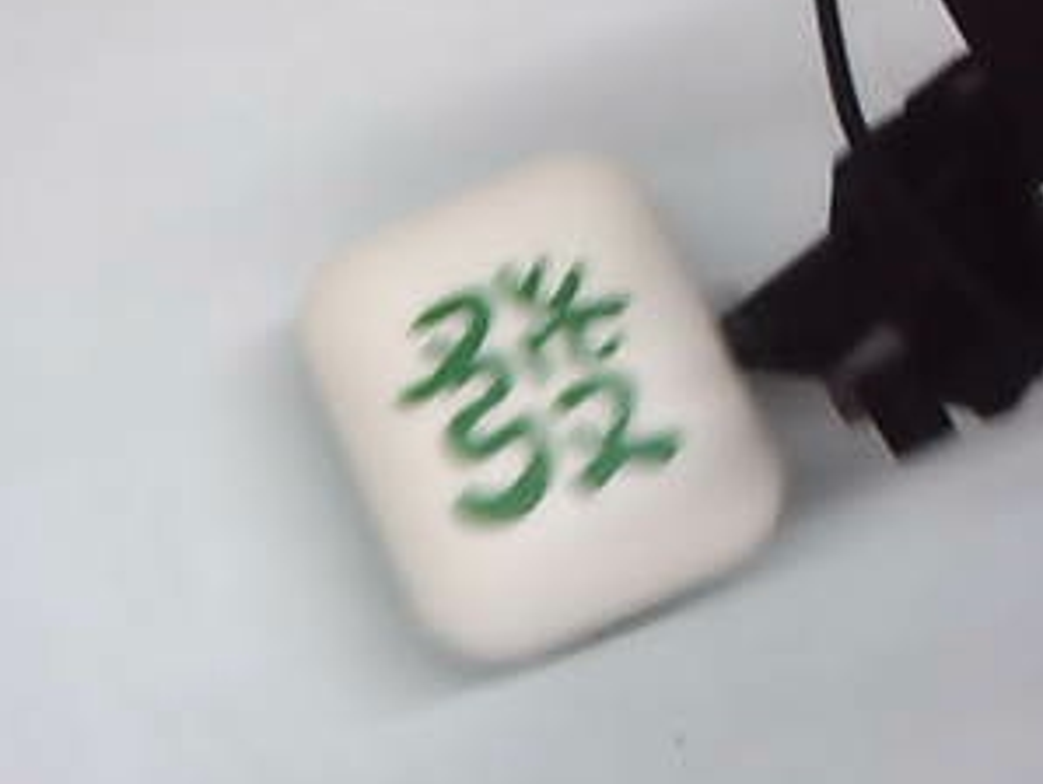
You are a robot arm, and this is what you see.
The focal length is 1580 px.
Question: width of the foam mahjong? Use a full sentence.
Answer: A grasp on the foam mahjong requires a jaw opening of about 87 mm.

Question: Camera-to-table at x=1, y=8 range? Use a full sentence.
Answer: In camera coordinates, the table has a depth of 412 mm.

Question: Estimate depth: the foam mahjong. Use a full sentence.
Answer: By my estimate, the foam mahjong is 334 mm from the camera.

